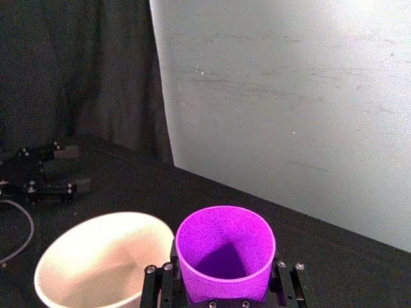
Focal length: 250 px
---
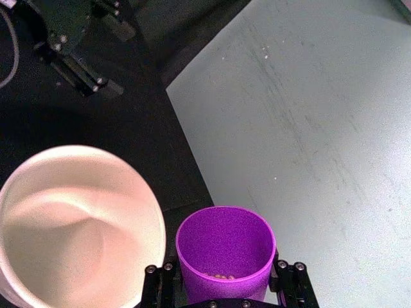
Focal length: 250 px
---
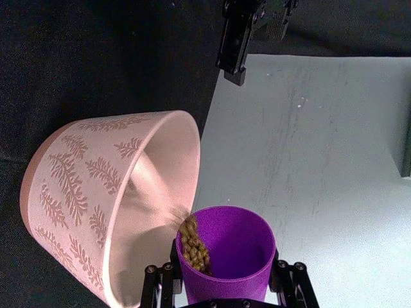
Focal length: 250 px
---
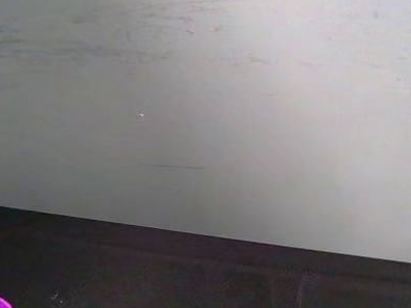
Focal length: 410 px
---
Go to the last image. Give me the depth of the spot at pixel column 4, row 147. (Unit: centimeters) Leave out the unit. 80.8
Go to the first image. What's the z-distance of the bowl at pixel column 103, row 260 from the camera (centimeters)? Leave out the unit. 31.2
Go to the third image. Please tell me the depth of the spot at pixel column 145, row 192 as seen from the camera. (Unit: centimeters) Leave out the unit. 23.9
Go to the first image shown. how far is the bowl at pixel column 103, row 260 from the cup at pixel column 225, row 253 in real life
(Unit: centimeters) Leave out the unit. 21.2
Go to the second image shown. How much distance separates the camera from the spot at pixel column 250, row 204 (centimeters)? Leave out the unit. 75.5
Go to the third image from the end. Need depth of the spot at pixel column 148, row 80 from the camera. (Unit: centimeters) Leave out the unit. 50.9
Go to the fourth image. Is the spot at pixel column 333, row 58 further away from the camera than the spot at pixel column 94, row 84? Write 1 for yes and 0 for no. 0
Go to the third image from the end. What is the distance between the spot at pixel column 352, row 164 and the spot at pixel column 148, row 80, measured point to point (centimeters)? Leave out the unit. 51.7
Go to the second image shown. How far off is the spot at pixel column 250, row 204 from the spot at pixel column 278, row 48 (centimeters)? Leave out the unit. 45.7
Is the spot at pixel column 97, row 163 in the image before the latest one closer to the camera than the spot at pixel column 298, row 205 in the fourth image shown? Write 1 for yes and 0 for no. 1
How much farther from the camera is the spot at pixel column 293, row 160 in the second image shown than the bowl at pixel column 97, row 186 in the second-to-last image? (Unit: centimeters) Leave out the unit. 56.5
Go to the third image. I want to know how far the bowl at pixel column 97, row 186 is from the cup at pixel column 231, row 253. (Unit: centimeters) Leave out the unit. 9.6
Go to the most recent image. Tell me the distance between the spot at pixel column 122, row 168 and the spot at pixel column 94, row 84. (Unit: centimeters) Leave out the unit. 15.9
